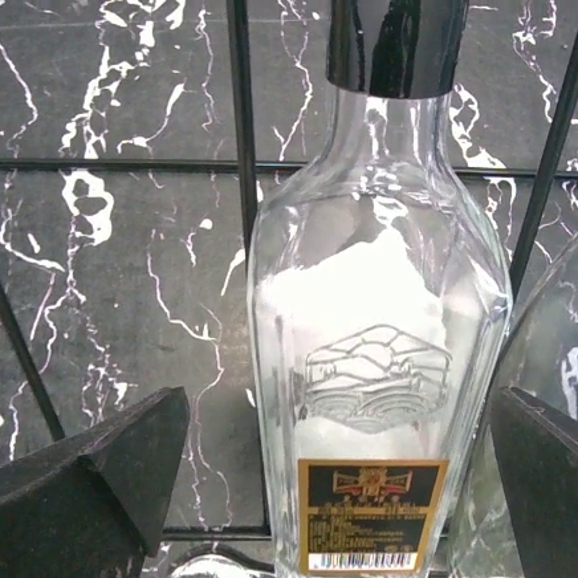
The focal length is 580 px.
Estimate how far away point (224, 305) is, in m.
0.305
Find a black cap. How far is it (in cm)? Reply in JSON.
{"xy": [393, 36], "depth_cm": 11.6}
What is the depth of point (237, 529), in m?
0.296
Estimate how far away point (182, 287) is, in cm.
30.4
